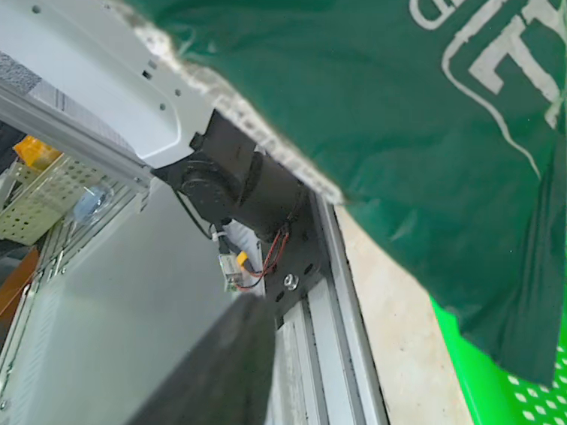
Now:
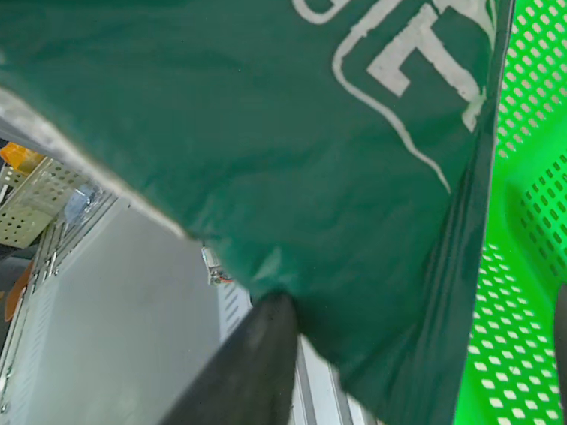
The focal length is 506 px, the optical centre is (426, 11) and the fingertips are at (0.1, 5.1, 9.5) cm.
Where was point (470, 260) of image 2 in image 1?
[556, 239]
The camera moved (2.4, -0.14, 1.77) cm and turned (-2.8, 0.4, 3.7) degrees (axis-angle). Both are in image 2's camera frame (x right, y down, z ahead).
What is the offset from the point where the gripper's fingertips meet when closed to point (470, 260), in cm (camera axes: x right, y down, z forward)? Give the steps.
Same point in image 1: (556, 239)
Lens distortion: small
Corrected for the turn = (556, 239) rotated by (2.8, -0.4, -3.7) degrees = (563, 201)
Disparity in x = 563 - 470 = 93 px
Pixels from centre = 563 - 426 = 137 px
Depth = (focal length * move right - pixels from centre * move ahead) / disparity = (506 * 2.4 - 137 * 1.77) / 93 = (1214.4 - 242.49) / 93 = 971.91 / 93 = 10.5 cm
Right of the camera: about 0.9 cm
Down from the camera: about 4.8 cm
Offset = (right, down, depth) - fingertips = (0.9, 4.8, 10.5) - (0.1, 5.1, 9.5) = (0.8, -0.3, 1.0) cm
Between the fingers? maybe
